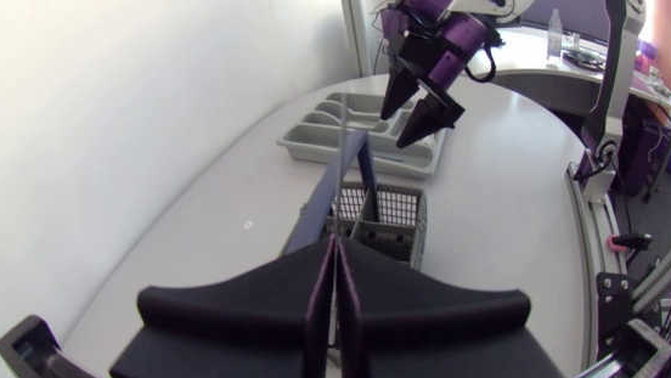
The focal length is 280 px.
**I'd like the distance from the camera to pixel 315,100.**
91 cm.

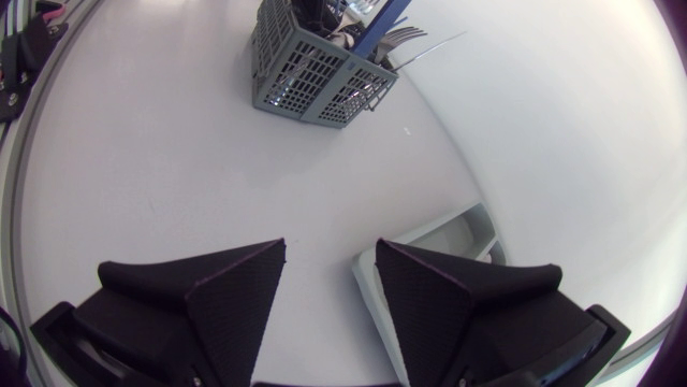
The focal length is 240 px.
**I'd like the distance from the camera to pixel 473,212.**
43 cm.

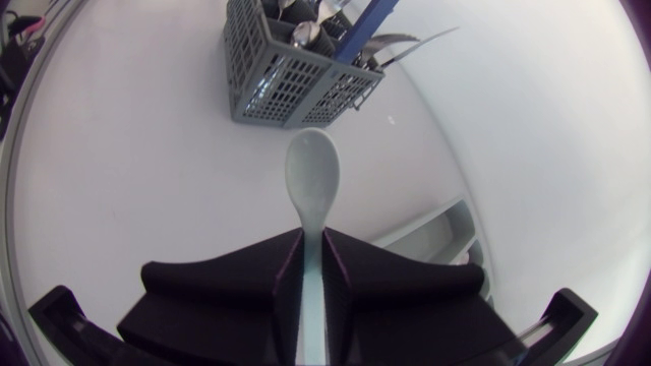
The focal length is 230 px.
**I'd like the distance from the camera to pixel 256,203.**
23 cm.

